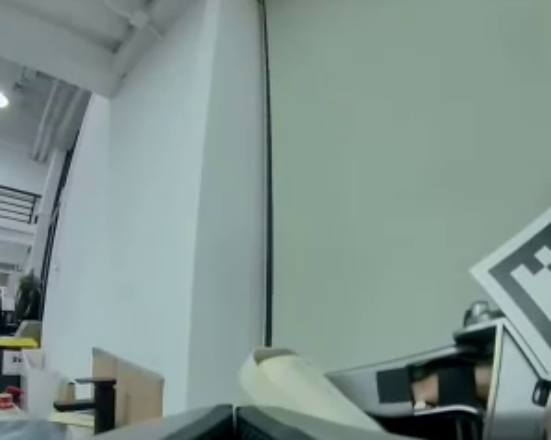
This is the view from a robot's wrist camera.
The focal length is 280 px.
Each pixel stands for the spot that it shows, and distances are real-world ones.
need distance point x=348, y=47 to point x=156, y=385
approximately 107.8 centimetres
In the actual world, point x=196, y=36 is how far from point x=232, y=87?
approximately 52.0 centimetres
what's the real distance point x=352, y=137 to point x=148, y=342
approximately 75.5 centimetres
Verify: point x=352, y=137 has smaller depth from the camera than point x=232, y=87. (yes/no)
yes
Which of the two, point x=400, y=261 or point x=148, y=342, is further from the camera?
point x=148, y=342
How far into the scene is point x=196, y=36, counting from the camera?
approximately 112.3 centimetres
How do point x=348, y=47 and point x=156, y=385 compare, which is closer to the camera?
point x=156, y=385
